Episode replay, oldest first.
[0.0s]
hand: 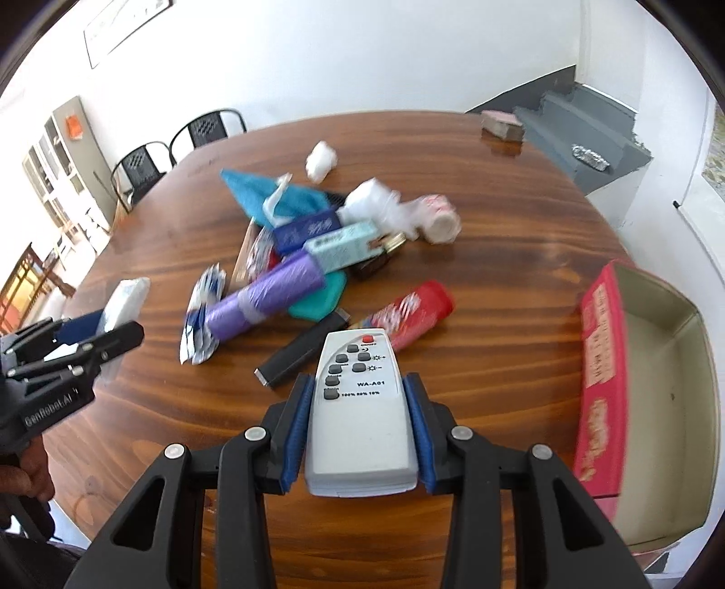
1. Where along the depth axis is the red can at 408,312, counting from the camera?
199 millimetres
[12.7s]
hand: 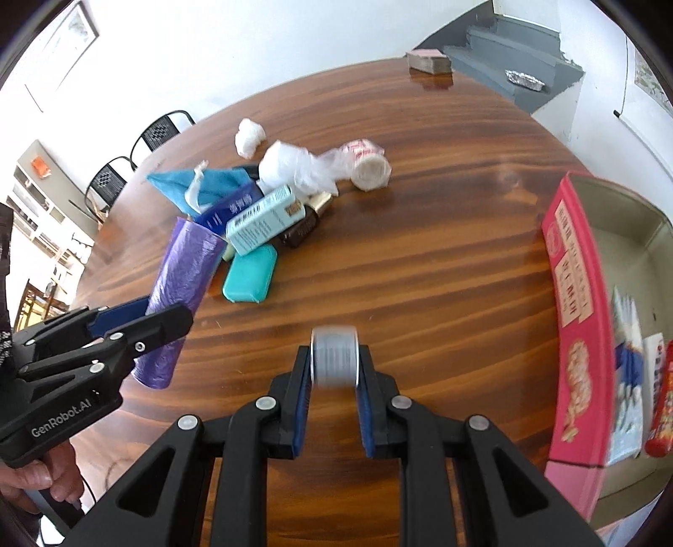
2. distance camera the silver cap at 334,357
109 millimetres
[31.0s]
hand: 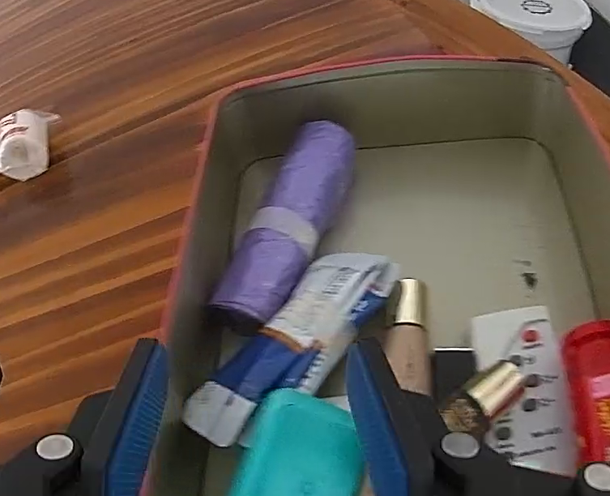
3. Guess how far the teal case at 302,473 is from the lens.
147 millimetres
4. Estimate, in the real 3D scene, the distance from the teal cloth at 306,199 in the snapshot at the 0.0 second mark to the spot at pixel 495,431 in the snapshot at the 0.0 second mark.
267 millimetres
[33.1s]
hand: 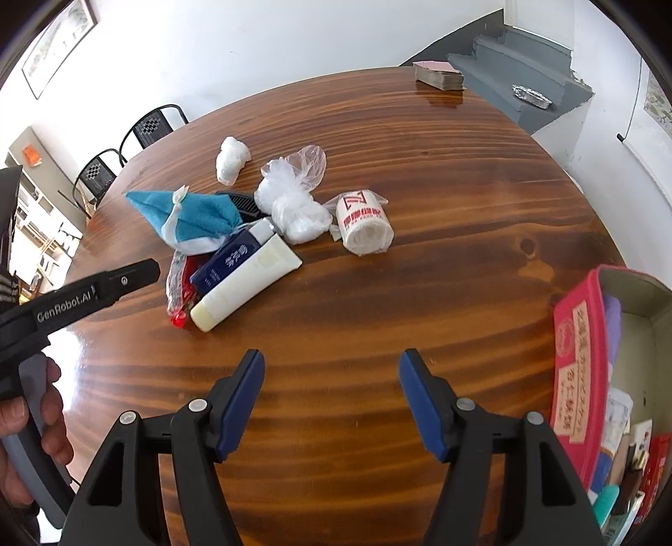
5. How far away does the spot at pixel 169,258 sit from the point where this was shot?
265 millimetres
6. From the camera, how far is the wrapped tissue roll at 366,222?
178 millimetres
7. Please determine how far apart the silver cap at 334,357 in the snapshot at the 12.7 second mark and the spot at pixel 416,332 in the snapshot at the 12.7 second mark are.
76 millimetres
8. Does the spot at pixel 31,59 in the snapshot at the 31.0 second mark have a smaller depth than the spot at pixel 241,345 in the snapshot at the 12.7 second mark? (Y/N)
N
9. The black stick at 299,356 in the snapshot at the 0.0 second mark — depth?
201 millimetres
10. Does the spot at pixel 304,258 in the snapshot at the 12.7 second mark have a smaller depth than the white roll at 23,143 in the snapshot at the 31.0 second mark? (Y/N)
Y
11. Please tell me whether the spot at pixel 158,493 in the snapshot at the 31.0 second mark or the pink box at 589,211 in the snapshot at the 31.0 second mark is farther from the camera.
The pink box at 589,211 in the snapshot at the 31.0 second mark
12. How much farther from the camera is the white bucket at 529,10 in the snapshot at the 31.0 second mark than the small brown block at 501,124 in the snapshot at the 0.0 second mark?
577 millimetres
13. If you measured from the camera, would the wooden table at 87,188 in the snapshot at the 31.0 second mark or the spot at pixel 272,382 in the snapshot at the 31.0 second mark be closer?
The spot at pixel 272,382 in the snapshot at the 31.0 second mark
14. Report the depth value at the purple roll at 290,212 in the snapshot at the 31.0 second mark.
221 millimetres
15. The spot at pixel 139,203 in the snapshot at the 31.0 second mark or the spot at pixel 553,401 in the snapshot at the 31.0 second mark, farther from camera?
The spot at pixel 139,203 in the snapshot at the 31.0 second mark
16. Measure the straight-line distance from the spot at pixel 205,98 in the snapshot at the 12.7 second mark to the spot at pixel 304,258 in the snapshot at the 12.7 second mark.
2044 millimetres
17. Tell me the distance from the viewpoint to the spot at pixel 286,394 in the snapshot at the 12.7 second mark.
85 millimetres
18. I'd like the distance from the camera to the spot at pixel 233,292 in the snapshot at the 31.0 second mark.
205 millimetres
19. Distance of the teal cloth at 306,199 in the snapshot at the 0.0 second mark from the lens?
265 millimetres
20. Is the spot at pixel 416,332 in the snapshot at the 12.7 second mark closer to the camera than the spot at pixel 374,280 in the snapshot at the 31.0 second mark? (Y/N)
Y
